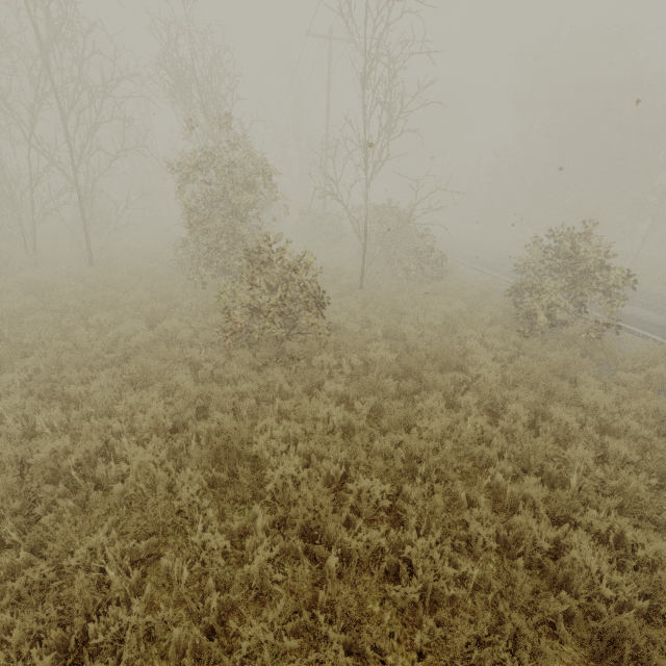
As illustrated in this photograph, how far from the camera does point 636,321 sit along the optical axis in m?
11.7

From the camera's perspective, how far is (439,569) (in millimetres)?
3480

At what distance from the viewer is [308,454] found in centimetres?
504

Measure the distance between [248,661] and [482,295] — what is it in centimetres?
1380

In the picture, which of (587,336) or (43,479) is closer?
(43,479)

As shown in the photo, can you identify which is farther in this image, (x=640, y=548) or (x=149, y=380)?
(x=149, y=380)

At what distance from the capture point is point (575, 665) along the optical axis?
312 cm

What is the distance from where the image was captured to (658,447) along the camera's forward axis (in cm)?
542

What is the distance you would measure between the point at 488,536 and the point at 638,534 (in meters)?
1.87

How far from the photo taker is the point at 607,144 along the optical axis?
26562 millimetres

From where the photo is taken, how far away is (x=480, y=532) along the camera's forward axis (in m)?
3.87

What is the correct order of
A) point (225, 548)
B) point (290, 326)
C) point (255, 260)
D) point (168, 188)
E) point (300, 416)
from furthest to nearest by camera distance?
point (168, 188), point (290, 326), point (255, 260), point (300, 416), point (225, 548)

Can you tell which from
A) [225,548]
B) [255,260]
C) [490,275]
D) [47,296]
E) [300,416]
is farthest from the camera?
[490,275]

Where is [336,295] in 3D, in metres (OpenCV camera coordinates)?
(0.14, -1.48, 13.00)

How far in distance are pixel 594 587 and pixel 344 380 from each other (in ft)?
15.5

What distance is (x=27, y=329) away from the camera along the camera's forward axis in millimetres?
7492

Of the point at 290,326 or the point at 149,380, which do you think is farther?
the point at 290,326

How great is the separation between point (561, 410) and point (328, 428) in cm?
419

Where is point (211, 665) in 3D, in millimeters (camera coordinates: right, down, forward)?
(-1071, 2937, 2941)

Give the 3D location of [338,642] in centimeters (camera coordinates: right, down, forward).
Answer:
(5, 281, 302)

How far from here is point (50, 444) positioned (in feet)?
14.5

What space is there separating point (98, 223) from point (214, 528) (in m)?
21.2
